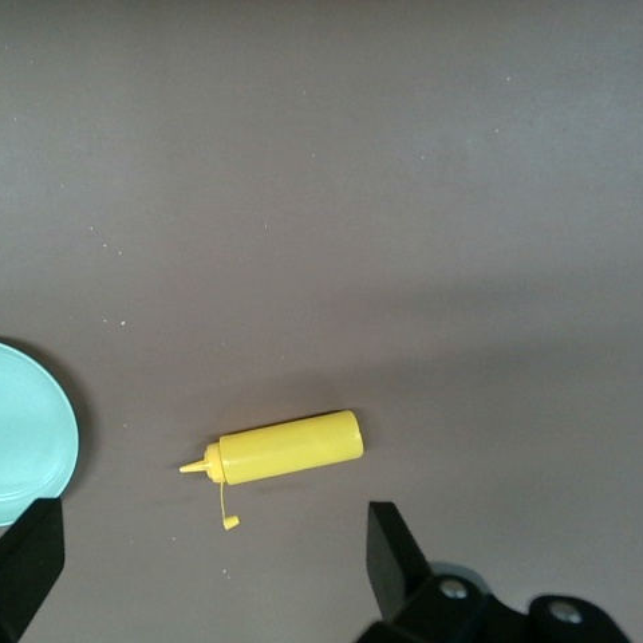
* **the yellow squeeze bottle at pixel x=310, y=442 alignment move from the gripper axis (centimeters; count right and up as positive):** (+6.6, -9.3)
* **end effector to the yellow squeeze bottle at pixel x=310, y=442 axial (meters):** 0.324
